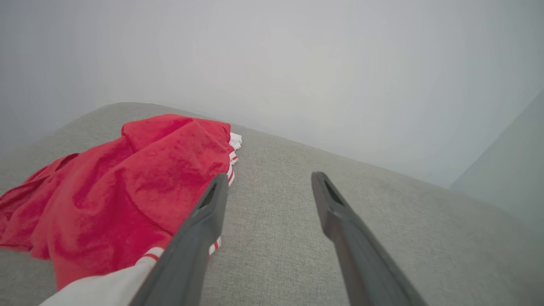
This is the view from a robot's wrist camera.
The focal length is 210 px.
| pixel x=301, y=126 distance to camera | 58.3 centimetres. |
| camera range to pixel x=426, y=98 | 54.6 centimetres. |
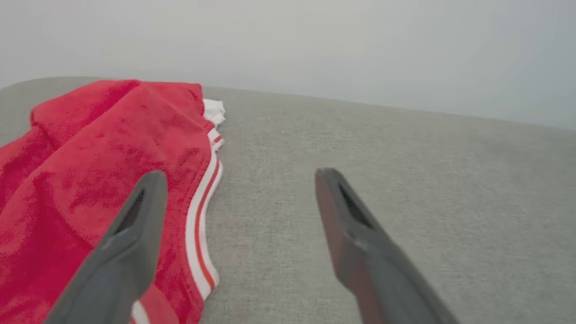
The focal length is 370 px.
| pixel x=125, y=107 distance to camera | 22.6 centimetres. |
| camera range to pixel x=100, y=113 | 22.4 centimetres. |
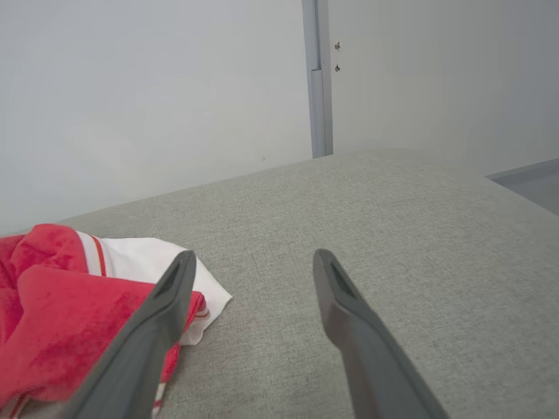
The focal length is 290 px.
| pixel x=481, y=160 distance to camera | 81.5 centimetres. |
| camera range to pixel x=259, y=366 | 17.1 centimetres. |
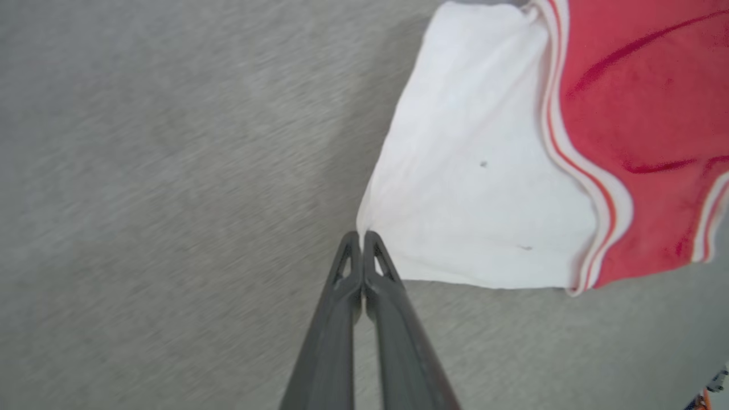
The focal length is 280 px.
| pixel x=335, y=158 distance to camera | 15.0 centimetres. |
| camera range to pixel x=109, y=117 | 14.4 centimetres. |
